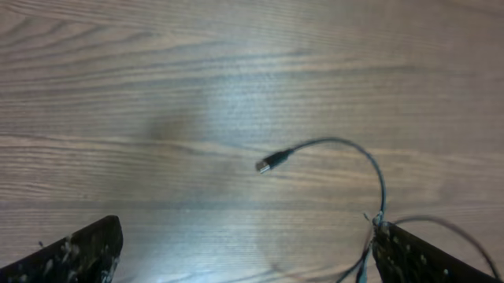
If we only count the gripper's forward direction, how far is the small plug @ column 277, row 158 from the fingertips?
20.7 centimetres in the pointing direction.

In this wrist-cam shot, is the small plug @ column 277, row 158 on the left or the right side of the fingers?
Looks like right.

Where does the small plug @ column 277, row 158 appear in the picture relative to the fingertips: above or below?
The small plug @ column 277, row 158 appears above the fingertips in the picture.

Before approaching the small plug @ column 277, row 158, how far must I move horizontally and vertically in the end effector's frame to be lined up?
The gripper should go 3.1 centimetres to the right and 8.7 centimetres down.

